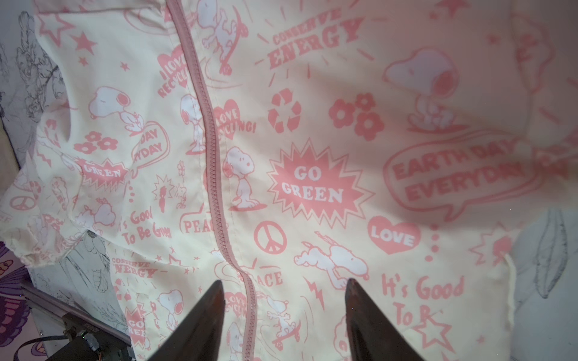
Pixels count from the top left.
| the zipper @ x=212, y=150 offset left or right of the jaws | Left by 6.8 cm |
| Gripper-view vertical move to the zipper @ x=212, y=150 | Up |
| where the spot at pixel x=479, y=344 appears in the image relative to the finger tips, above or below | Below |
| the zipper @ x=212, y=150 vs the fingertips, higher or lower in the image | Higher |
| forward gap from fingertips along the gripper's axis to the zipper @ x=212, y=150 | 11.6 cm |
